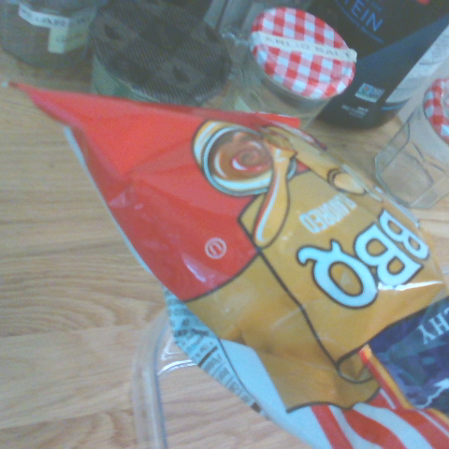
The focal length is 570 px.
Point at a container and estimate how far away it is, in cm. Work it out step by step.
Position in the image: (298, 63)
Edges: (247, 53), (344, 89)
Span in the image = √((344 − 247)² + (89 − 53)²) = 103 px
Physical span ≈ 7.1 cm
Depth = focal length × physical span / span in the image = 570 × 7.1 / 103 = 39.3 cm
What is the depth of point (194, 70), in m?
0.363
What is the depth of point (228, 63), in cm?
37.9
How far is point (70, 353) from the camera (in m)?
0.333
